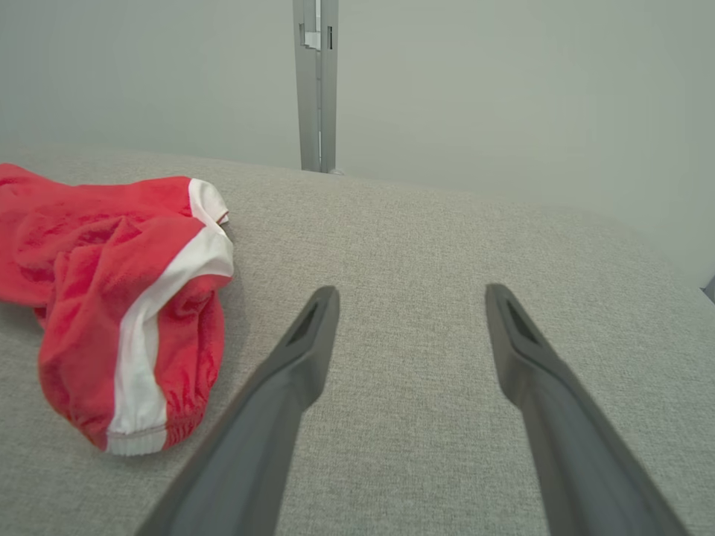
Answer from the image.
**Does the camera see the point at (120, 324) at a greater distance than the point at (302, 369)?
[A] No
[B] Yes**
[B] Yes

**Distance from camera: which is greater, the point at (704, 117) or the point at (376, 318)?
[A] the point at (704, 117)
[B] the point at (376, 318)**
[A] the point at (704, 117)

**Give me the range from the camera to the point at (186, 399).
[A] 18.1cm
[B] 12.6cm**
[A] 18.1cm

**Which is at a greater distance from the camera, the point at (450, 227) or the point at (147, 202)?
[A] the point at (147, 202)
[B] the point at (450, 227)**
[B] the point at (450, 227)

